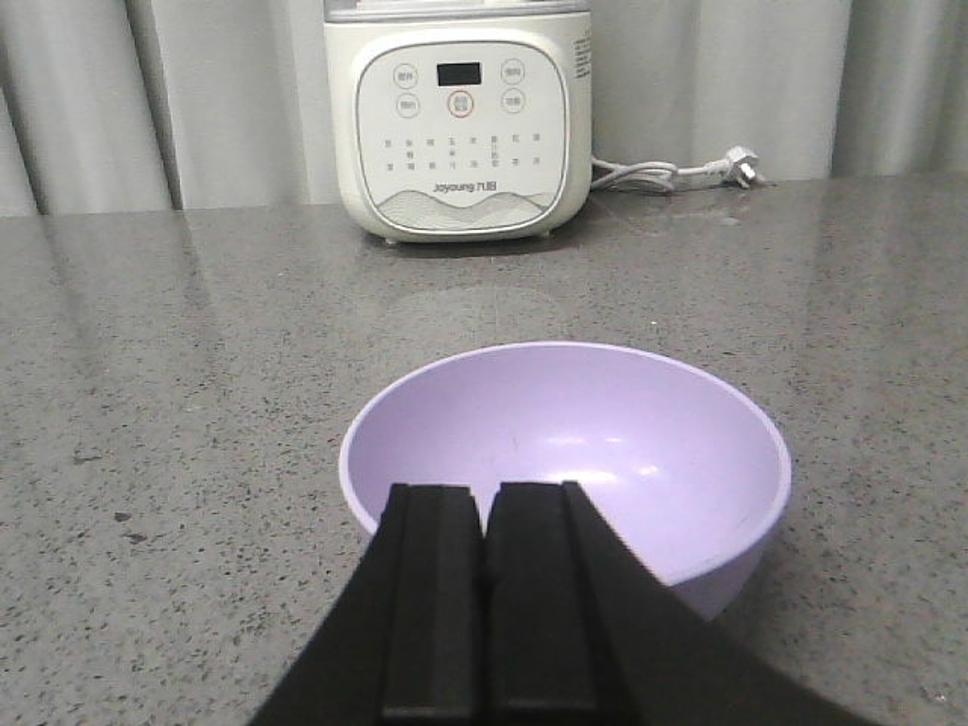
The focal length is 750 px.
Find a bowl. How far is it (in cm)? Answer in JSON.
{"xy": [676, 457], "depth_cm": 26.4}
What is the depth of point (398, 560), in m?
0.09
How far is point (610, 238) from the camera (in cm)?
59.3
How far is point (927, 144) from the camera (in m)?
0.74
